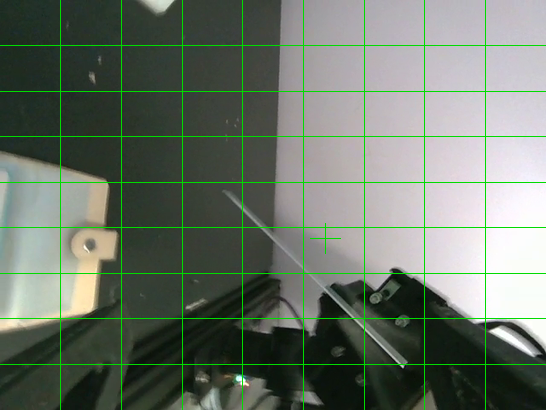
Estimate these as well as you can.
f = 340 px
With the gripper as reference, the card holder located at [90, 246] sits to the left.
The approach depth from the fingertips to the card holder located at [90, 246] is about fourteen centimetres.
